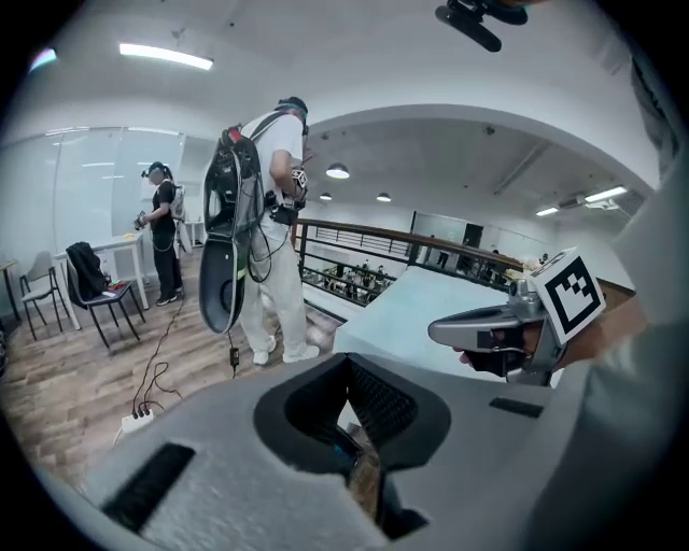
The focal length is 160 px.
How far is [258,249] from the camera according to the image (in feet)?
2.414

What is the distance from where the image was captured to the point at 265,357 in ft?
3.325

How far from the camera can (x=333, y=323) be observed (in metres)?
1.615

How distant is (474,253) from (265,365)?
67.06 inches

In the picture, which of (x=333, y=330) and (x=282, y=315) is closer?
(x=282, y=315)

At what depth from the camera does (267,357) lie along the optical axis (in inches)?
40.67

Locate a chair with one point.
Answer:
(113, 299)

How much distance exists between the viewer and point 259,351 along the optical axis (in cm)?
100.9

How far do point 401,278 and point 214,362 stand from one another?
132.6 cm

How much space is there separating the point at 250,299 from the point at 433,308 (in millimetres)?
947

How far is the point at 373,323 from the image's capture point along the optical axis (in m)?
0.376

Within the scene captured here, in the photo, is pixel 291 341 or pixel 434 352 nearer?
pixel 434 352

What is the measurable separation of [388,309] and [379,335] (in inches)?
5.30

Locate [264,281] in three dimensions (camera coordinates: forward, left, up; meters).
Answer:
(0.823, 0.428, -0.031)

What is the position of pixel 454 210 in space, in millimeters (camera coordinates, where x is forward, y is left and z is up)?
(5350, -4299, 2541)

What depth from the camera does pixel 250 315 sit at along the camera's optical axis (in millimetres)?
915

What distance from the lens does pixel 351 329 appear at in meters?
0.343

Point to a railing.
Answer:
(355, 240)

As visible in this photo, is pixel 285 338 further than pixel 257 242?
Yes
